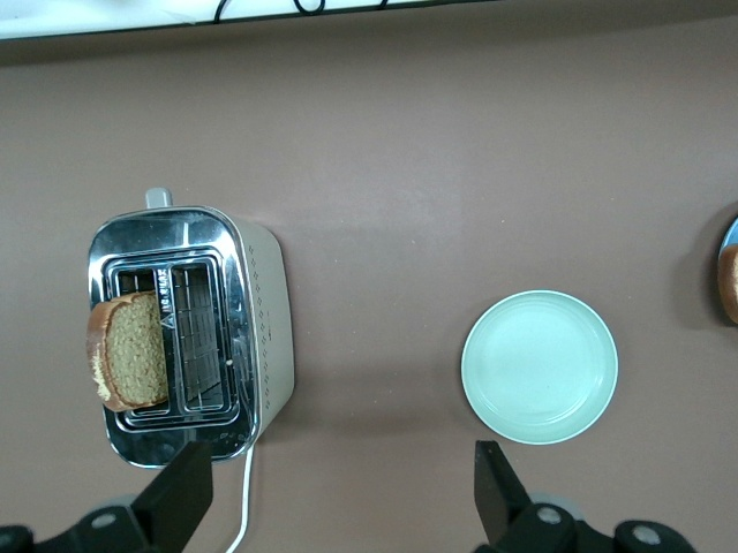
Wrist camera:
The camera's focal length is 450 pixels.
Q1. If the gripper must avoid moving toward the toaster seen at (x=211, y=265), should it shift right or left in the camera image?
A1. Right.

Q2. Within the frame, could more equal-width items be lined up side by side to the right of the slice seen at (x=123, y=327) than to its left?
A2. Yes.

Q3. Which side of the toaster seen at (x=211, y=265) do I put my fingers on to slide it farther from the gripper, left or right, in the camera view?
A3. Right.

